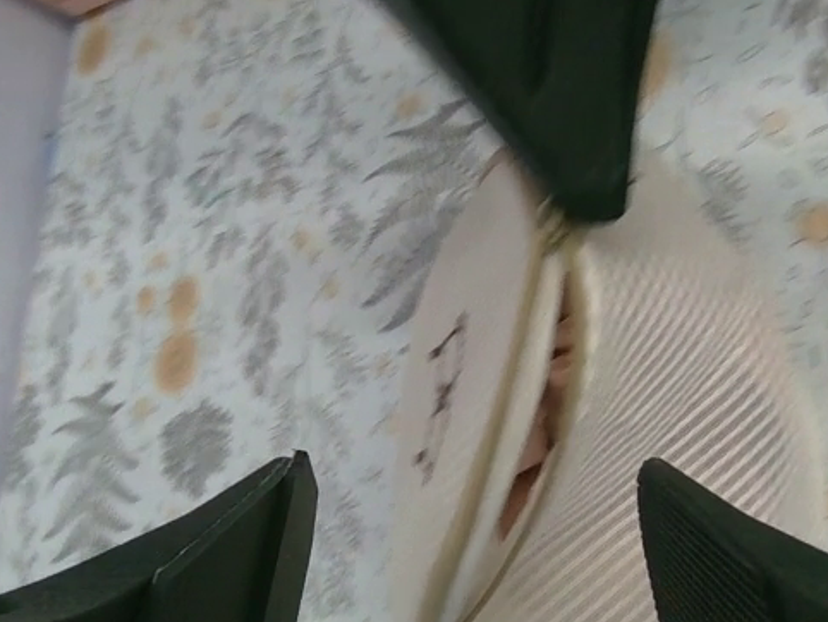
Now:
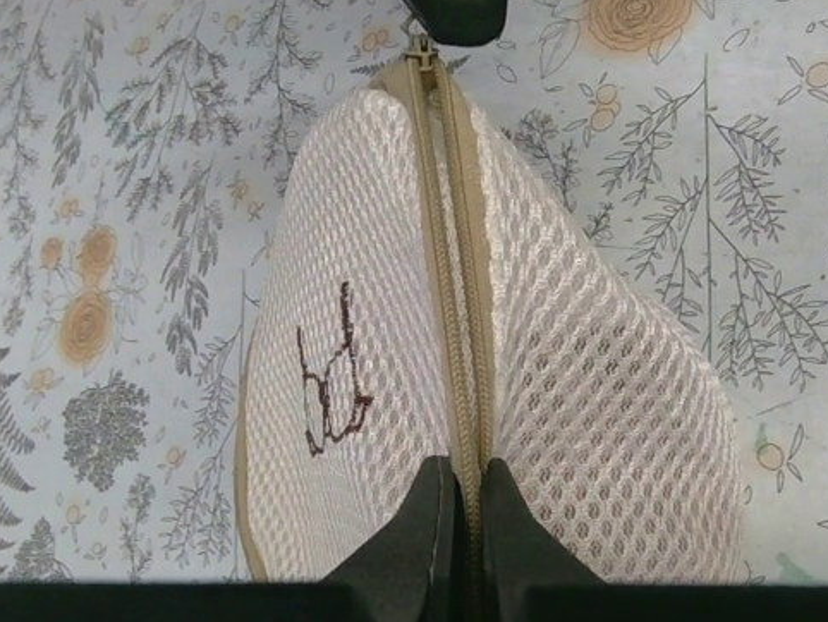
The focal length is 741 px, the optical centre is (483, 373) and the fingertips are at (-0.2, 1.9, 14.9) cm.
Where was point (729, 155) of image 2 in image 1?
[700, 194]
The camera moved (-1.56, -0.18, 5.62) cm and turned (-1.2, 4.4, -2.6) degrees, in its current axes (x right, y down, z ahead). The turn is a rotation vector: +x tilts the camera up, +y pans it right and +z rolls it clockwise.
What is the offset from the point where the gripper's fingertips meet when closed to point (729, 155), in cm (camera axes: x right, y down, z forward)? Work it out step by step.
Match in image 1: (700, 194)
Lens distortion: small
Corrected for the turn = (700, 194) rotated by (1.2, -4.4, 2.6) degrees = (648, 190)
Disparity in x = 648 - 729 = -81 px
Pixels from centre = 648 - 483 = 165 px
Depth = (focal length * move right - pixels from centre * move ahead) / disparity = (741 * (-1.56) - 165 * 5.62) / (-81) = (-1155.96 - 927.3) / (-81) = -2083.26 / (-81) = 25.7 cm
Right of the camera = (x - centre x) * depth / focal length = (729 - 483) * 25.7 / 741 = 8.5 cm
Down from the camera = (y - centre y) * depth / focal length = (155 - 373) * 25.7 / 741 = -7.6 cm
From the fingertips = (right, down, depth) - fingertips = (8.5, -7.6, 25.7) - (-0.2, 1.9, 14.9) = (8.7, -9.5, 10.8) cm
Between the fingers? no
